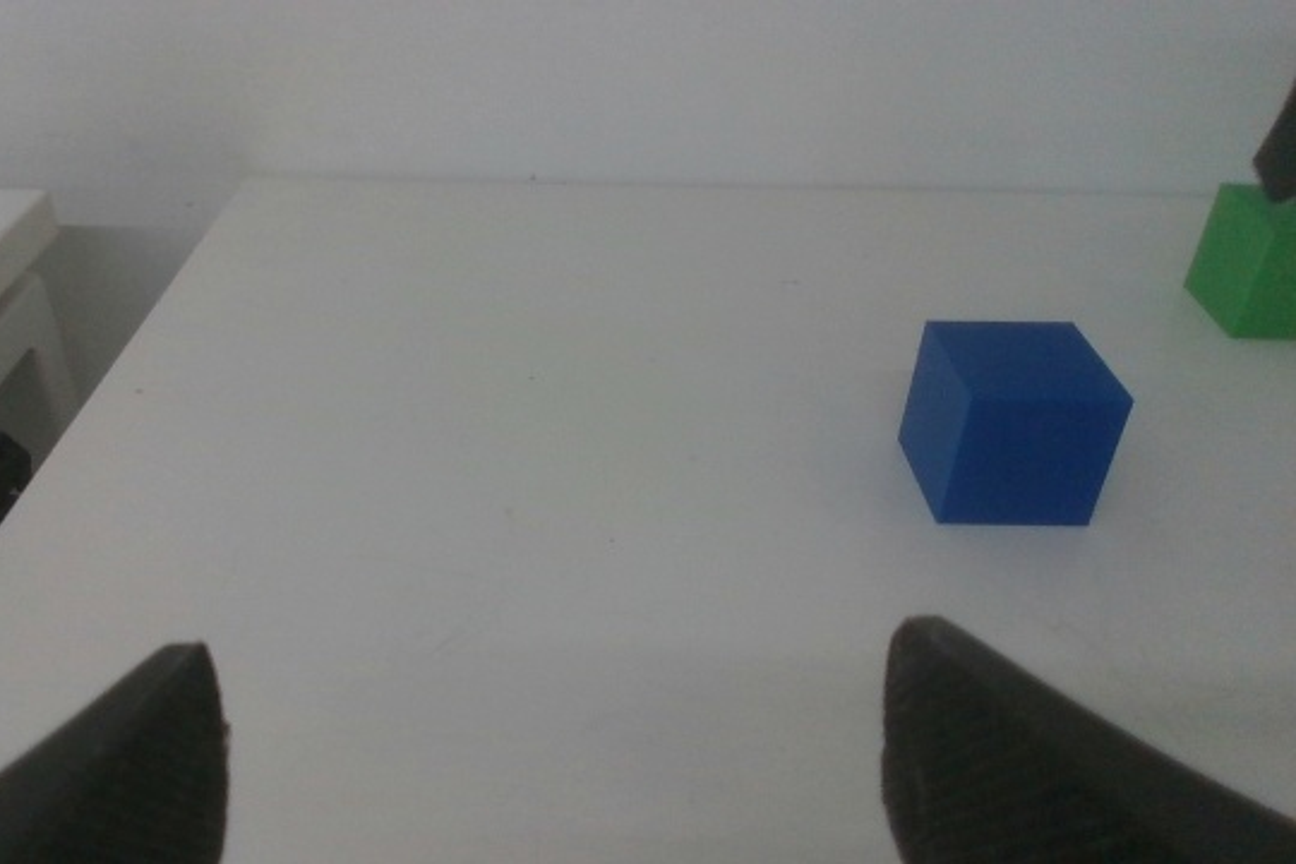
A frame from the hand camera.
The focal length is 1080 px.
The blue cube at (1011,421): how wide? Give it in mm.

The width of the blue cube at (1011,421) is 74 mm.

